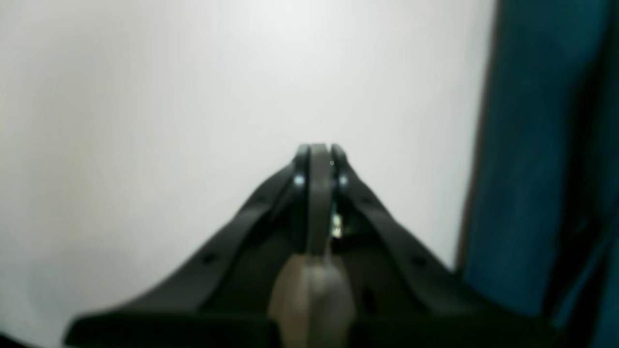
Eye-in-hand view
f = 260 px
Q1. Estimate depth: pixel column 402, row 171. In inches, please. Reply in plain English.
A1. Looking through the camera, pixel column 402, row 171 is about 5.0 inches away.

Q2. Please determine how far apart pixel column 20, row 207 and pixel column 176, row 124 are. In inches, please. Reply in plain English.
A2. A straight line from pixel column 20, row 207 to pixel column 176, row 124 would be 3.2 inches long.

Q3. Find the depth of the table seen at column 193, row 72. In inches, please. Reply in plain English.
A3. The distance between the lens and the table seen at column 193, row 72 is 4.4 inches.

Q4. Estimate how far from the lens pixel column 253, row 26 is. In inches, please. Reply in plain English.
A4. The range from the camera to pixel column 253, row 26 is 4.3 inches.

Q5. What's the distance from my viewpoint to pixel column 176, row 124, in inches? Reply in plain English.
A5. The range from the camera to pixel column 176, row 124 is 4.5 inches.

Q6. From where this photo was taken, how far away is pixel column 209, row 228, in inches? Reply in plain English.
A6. In camera coordinates, pixel column 209, row 228 has a depth of 4.9 inches.

